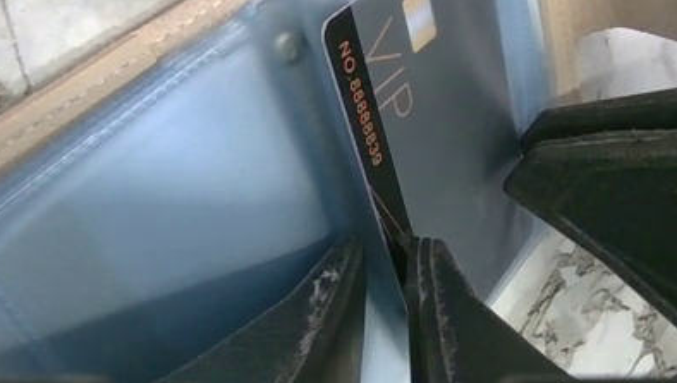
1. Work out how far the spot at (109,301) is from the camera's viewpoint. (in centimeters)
Its depth is about 11.7 centimeters.
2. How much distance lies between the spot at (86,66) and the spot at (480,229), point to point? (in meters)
Roughly 0.098 meters.
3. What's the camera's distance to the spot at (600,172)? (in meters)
0.154 meters or so.
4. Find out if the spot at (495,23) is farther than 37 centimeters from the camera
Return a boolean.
False
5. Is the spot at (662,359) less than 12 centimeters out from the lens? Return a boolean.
False
